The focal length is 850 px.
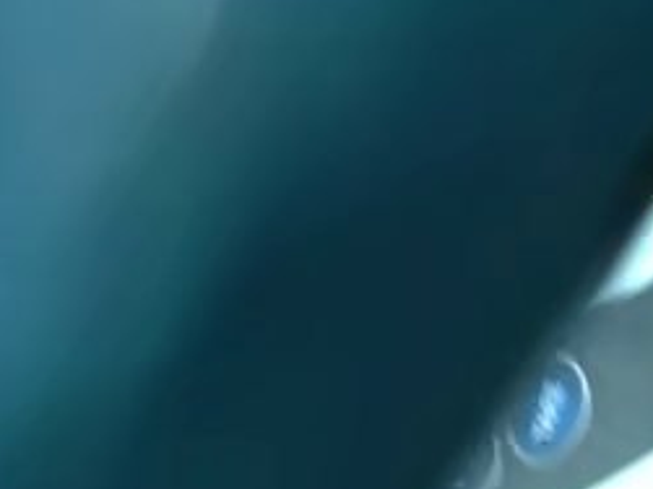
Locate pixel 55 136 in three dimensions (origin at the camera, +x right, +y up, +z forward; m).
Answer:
(-0.042, 0.016, 0.135)

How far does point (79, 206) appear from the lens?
0.441 feet

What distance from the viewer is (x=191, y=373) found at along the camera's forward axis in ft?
0.425

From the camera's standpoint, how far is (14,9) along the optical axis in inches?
5.38

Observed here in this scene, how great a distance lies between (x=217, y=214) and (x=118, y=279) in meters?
0.019

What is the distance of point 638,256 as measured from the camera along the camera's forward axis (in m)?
0.116

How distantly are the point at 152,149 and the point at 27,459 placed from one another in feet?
0.173

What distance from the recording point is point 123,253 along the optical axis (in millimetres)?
133

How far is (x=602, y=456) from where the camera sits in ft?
0.392

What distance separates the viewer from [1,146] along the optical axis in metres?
0.136

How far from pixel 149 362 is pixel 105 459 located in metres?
0.017

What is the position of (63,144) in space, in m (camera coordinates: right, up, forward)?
(-0.041, 0.015, 0.135)

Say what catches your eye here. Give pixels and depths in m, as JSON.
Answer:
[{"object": "bowl", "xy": [40, 253], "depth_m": 0.135}]

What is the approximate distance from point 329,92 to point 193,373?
4.7 centimetres

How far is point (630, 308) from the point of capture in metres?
0.116
